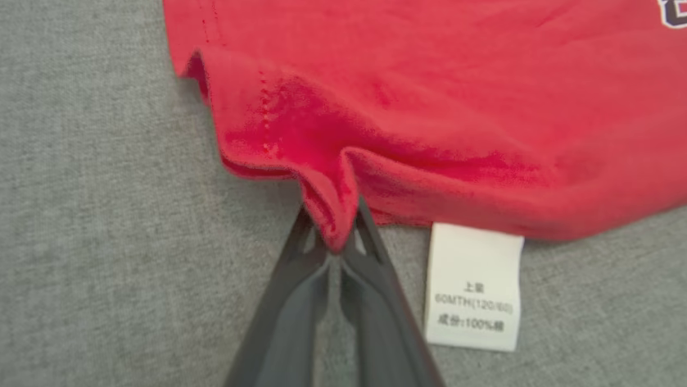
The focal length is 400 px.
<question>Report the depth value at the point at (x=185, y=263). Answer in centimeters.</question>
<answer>9.8 cm</answer>
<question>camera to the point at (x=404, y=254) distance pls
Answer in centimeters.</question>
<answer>11.1 cm</answer>
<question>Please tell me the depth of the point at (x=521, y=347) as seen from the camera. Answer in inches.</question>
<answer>4.2 in</answer>
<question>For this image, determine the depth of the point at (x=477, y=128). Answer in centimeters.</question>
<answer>12.6 cm</answer>
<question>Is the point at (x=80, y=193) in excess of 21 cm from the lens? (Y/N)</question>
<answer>N</answer>
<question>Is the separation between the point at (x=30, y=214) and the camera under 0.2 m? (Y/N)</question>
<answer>Y</answer>
